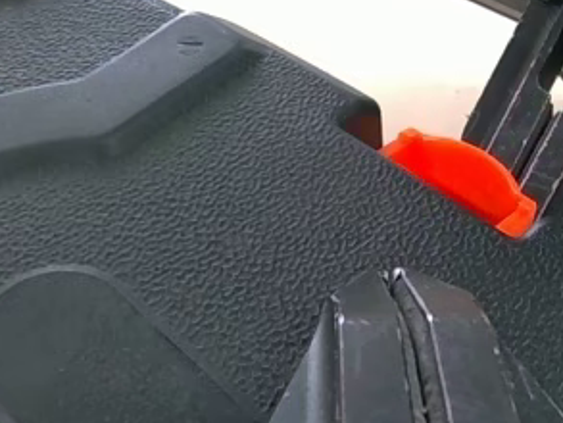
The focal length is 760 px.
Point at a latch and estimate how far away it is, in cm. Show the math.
Position in the image: (456, 170)
Endpoints: (401, 133), (535, 219)
Size in pixels = √((535 − 401)² + (219 − 133)²) = 159 px
Real size ≈ 2.8 cm
Depth = focal length × real size / size in pixels = 760 × 2.8 / 159 = 13.4 cm
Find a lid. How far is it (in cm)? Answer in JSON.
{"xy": [6, 179], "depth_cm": 12.3}
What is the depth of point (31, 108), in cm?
13.2
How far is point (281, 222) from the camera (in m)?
0.121
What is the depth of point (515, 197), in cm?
12.9
